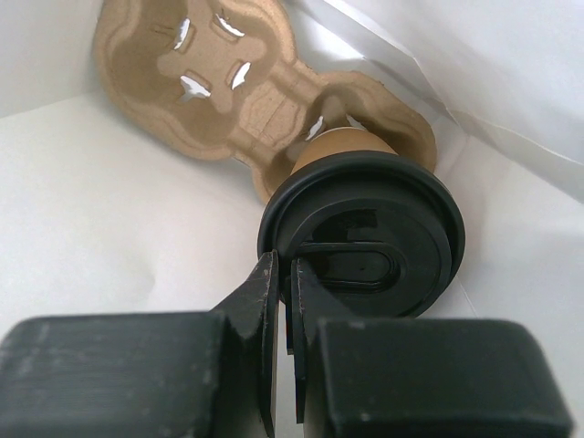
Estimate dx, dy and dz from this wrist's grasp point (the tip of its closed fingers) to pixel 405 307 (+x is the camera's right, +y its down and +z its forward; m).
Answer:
(0.051, 0.020, 0.004)

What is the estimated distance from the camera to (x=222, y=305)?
90 mm

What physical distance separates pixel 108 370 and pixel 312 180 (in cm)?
11.5

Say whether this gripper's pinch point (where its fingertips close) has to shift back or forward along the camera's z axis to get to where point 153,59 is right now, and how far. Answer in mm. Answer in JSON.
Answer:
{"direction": "forward", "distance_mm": 92}

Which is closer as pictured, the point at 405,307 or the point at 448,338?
the point at 448,338

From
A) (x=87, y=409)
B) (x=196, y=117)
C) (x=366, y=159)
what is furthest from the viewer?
(x=196, y=117)

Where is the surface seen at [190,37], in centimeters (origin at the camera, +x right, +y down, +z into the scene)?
(-6.9, -12.0, 23.6)

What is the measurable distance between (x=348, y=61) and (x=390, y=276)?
0.519 feet

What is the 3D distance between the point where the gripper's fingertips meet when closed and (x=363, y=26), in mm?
167

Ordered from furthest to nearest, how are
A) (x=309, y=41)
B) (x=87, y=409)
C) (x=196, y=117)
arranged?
(x=196, y=117)
(x=309, y=41)
(x=87, y=409)

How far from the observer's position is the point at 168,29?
0.23 m

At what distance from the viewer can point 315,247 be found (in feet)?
0.46

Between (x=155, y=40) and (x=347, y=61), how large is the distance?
12.8cm

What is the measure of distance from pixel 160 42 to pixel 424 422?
0.27 metres

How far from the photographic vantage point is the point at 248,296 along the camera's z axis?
95 millimetres

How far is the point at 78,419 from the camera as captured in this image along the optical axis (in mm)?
29

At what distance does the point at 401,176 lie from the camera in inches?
5.47

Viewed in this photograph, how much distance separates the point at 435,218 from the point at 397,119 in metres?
0.11

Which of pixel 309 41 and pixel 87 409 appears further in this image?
pixel 309 41

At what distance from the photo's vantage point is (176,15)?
228 millimetres

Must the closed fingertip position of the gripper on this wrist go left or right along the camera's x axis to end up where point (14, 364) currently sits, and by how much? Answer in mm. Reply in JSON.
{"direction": "left", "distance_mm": 22}

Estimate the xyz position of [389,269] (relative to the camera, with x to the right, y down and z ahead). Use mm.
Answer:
(40, 21, 148)

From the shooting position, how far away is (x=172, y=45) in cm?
23.8

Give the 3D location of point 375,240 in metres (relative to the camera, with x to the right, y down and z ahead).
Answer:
(0.032, 0.009, 0.140)

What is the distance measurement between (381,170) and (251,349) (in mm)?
96

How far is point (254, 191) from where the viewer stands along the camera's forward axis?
0.29 meters
